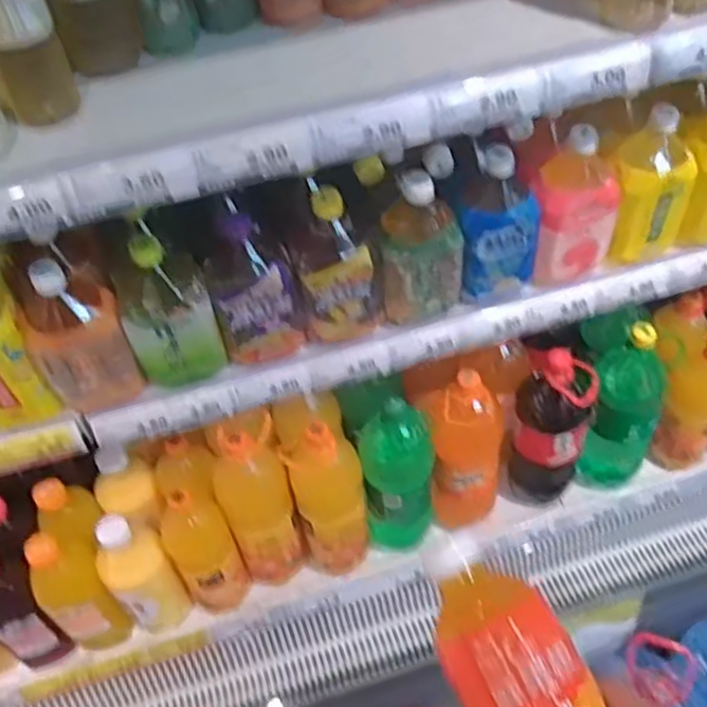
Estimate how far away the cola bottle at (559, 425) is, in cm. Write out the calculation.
Opposite edges: (570, 349), (522, 498)
True size ≈ 22.5 cm
Apparent size = √((570 − 522)² + (498 − 349)²) = 157 px
Focal length ≈ 750 px
Distance = focal length × true size ÷ apparent size = 750 × 22.5 ÷ 157 = 107.5 cm
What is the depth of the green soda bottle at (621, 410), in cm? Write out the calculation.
Opposite edges: (625, 309), (617, 487)
True size ≈ 26.3 cm
Apparent size = √((625 − 617)² + (487 − 309)²) = 178 px
Distance = focal length × true size ÷ apparent size = 750 × 26.3 ÷ 178 = 110.8 cm
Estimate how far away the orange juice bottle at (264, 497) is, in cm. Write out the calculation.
Opposite edges: (232, 421), (279, 583)
True size ≈ 23.4 cm
Apparent size = √((279 − 232)² + (583 − 421)²) = 169 px
Distance = focal length × true size ÷ apparent size = 750 × 23.4 ÷ 169 = 103.8 cm
